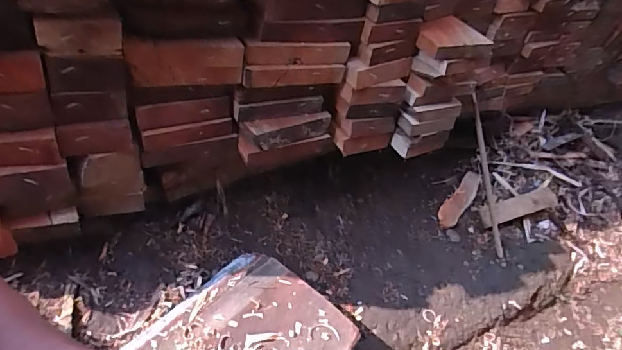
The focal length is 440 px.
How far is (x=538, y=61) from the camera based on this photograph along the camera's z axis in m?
1.202

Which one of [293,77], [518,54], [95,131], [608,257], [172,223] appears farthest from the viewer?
[608,257]

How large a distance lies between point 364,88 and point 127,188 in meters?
0.534

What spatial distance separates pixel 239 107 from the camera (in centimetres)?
90.1

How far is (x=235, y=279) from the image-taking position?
2.911ft

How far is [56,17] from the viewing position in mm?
655

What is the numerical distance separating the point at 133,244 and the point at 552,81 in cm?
122.9

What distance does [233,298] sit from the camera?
855 millimetres

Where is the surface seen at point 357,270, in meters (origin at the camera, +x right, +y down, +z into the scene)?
(0.113, 0.232, 1.076)

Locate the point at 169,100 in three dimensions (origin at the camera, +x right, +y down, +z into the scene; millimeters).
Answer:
(-270, -142, 833)

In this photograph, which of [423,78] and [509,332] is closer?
[423,78]

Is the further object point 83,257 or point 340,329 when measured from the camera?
point 83,257

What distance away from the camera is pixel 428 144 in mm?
1020

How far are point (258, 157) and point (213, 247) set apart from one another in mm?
255

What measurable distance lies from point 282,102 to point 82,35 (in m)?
0.388

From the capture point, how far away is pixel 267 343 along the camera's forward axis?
79.8 centimetres

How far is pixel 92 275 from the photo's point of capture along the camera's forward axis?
3.014ft

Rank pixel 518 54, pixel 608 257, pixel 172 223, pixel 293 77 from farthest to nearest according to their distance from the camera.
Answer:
pixel 608 257 → pixel 518 54 → pixel 172 223 → pixel 293 77

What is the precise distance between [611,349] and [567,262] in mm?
222

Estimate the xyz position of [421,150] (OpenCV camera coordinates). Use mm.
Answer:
(253, -56, 1029)

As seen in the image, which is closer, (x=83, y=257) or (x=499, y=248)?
(x=83, y=257)

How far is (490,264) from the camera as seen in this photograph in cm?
113.9

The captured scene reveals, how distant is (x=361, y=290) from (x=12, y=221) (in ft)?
2.433
